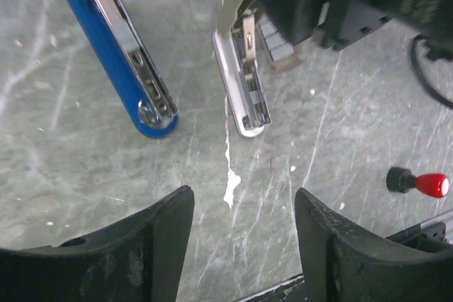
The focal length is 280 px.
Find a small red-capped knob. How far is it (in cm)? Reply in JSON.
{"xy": [418, 182], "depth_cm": 40.8}
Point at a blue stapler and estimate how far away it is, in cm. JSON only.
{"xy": [125, 71], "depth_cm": 20.6}
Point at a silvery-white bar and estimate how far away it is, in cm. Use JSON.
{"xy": [243, 91], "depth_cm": 27.3}
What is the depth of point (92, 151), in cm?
21.4
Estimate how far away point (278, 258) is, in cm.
32.7
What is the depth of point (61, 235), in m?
0.207
